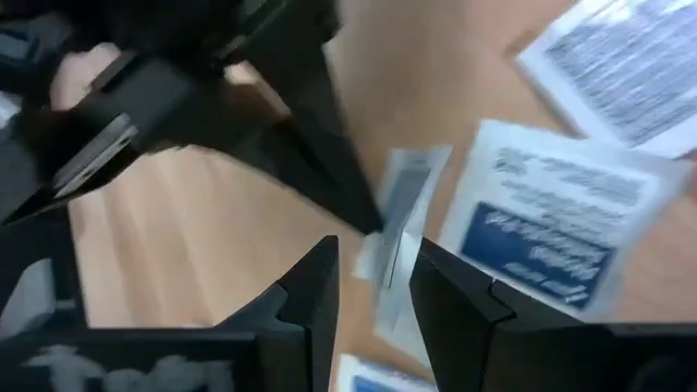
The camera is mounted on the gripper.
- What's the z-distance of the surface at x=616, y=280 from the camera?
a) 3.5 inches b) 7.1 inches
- a) 3.5 inches
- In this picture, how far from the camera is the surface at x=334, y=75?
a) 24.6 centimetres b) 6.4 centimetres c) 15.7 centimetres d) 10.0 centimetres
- c) 15.7 centimetres
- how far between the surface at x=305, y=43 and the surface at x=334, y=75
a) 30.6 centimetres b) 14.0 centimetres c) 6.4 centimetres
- c) 6.4 centimetres
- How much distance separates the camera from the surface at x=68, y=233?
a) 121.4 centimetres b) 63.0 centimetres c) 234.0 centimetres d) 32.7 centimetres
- d) 32.7 centimetres
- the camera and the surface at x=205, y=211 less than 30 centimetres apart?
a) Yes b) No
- a) Yes
